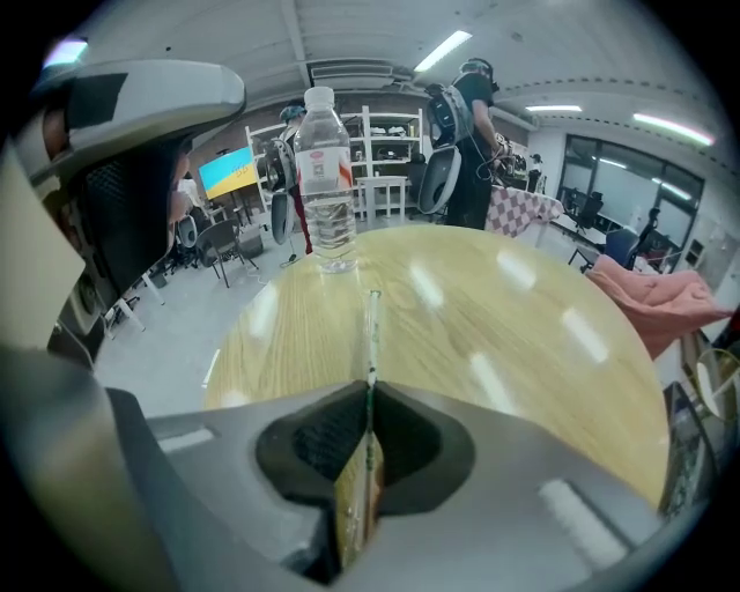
So how far away from us is the surface at 421,145 in this picture?
=> around 233.6 centimetres
Say the depth of the surface at 375,152.
=> around 244.6 centimetres
Is the surface at 256,383 farther from the camera than the surface at 516,308, or is it the other way around?
=> the surface at 516,308
Can you tell how far the surface at 414,382 is from the camera?
=> around 12.4 centimetres
Taking depth into account, what's the distance between the surface at 414,382 and the surface at 421,145?
=> around 345.6 centimetres
Would the surface at 280,289 be more than 12 centimetres from the camera in this shot? Write 1 for yes and 0 for no.
=> 1
Estimate depth: the surface at 485,281.
=> around 21.3 centimetres
